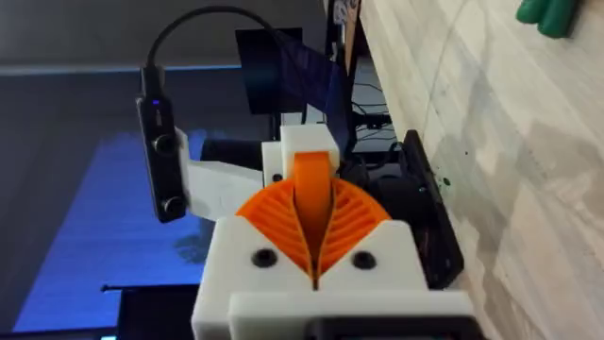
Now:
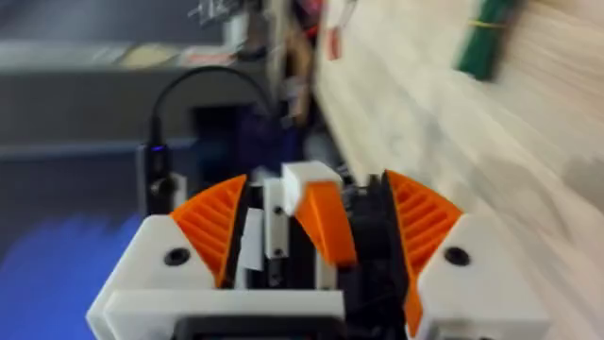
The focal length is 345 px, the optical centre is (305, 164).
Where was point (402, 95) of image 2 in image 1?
[452, 40]
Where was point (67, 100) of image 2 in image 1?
[122, 22]
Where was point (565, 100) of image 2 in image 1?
out of view
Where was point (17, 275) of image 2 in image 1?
[93, 186]
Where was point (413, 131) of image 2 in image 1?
[459, 87]
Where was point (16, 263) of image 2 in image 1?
[92, 175]
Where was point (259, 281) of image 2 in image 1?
hidden
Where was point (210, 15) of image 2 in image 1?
out of view
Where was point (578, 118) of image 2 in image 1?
out of view
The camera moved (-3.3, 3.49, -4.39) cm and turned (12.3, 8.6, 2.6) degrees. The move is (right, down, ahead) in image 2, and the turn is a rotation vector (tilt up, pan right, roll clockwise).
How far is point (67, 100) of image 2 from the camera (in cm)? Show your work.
Same point in image 1: (122, 22)
Lens distortion: small
Without the rotation = (122, 22) rotated by (-12.3, -8.6, -2.6) degrees = (59, 103)
Disparity in x = 59 − 67 = -8 px, too small to triangulate
Depth ≈ 271.8 cm
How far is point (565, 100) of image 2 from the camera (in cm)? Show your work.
Same point in image 1: out of view, so can't triangulate
Depth ≈ 23.3 cm
